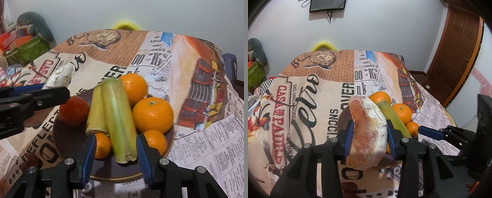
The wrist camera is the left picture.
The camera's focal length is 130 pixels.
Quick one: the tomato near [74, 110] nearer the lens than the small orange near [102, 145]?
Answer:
no
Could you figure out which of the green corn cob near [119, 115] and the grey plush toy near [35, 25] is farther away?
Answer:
The grey plush toy is the more distant one.
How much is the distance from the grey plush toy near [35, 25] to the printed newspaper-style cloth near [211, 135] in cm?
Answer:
approx 168.0cm
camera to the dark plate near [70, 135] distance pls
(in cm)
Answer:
It's 17.9cm away.
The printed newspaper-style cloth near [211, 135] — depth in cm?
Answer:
Depth: 17.0cm.
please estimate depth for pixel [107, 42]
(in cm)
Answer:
Pixel [107, 42] sits about 43.4cm away.
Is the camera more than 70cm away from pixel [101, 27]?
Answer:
yes
